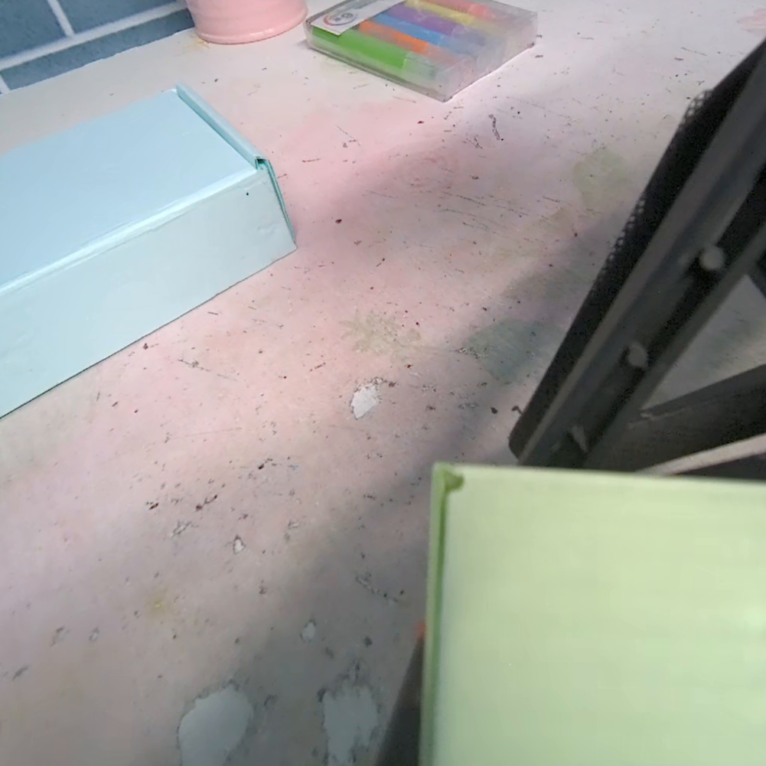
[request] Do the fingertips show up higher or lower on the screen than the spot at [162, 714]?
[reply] higher
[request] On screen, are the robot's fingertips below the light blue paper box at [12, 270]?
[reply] yes
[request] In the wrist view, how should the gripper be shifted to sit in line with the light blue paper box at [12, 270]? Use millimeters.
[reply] left 159; up 30
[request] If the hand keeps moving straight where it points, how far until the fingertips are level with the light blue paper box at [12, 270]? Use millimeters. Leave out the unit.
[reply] 122
